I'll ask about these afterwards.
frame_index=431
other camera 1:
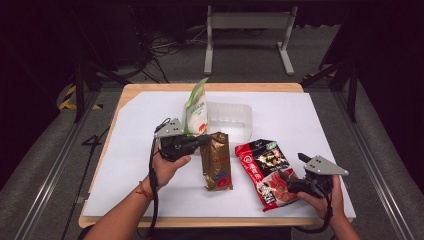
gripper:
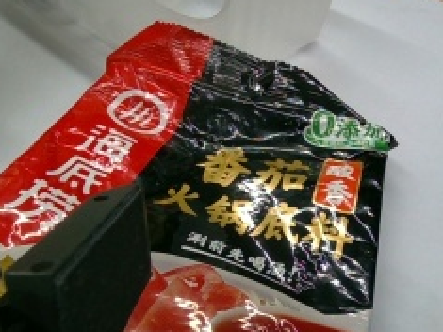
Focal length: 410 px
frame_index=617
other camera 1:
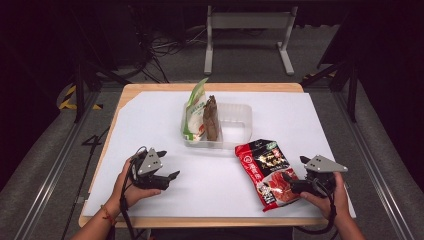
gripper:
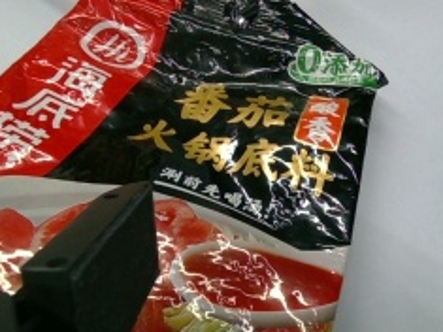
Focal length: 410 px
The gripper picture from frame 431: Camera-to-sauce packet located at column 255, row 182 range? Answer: approx. 17.0 centimeters
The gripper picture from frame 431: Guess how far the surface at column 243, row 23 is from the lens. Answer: approx. 21.4 centimeters
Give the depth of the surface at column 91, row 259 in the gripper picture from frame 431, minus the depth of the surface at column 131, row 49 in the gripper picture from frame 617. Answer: -11.8 centimeters
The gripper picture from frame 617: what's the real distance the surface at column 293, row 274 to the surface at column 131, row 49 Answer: approx. 12.3 centimeters
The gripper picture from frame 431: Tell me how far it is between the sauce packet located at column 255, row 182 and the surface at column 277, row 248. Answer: approx. 3.4 centimeters
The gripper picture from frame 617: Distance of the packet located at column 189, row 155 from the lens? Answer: approx. 15.3 centimeters
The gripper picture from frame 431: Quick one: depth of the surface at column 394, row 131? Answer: approx. 23.3 centimeters
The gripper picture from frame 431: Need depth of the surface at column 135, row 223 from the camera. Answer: approx. 8.6 centimeters
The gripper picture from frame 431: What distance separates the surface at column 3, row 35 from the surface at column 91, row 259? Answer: approx. 26.8 centimeters
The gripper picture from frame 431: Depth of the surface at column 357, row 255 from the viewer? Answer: approx. 14.2 centimeters
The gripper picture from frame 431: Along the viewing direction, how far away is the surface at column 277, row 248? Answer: approx. 14.6 centimeters
